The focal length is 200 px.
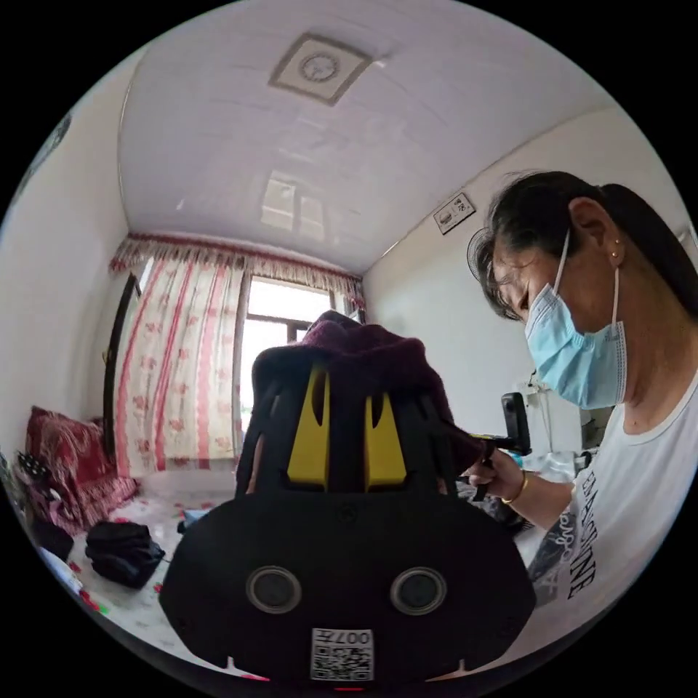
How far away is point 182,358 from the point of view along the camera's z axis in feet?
6.20

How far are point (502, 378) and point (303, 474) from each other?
2.04 metres

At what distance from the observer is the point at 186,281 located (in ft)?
6.71

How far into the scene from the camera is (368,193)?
1937 mm

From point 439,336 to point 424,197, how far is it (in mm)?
1713

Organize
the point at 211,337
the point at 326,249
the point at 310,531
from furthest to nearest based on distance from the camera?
the point at 326,249
the point at 211,337
the point at 310,531

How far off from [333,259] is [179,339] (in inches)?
97.56

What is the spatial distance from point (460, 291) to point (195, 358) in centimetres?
307.7

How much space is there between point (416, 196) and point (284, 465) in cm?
282.6

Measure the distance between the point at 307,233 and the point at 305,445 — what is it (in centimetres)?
299.9

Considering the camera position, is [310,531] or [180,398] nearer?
[310,531]

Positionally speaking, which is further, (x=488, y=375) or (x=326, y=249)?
(x=326, y=249)

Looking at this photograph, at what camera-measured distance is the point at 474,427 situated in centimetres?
172.1

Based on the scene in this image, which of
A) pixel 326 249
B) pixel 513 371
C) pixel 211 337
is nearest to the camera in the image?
pixel 513 371

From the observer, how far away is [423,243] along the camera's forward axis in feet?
7.72

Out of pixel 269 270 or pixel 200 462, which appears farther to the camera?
pixel 269 270

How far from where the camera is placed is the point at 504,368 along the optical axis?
1526 mm

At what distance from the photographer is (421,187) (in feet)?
5.95

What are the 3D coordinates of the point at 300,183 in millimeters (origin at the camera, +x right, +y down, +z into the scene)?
(-556, -1880, 1749)

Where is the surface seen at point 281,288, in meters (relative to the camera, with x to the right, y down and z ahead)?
(-1.079, -1.013, 2.946)

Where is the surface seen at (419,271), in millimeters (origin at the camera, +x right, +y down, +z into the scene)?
(884, -1058, 2411)

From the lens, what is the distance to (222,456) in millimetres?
1882

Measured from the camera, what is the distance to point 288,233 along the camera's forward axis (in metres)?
2.44
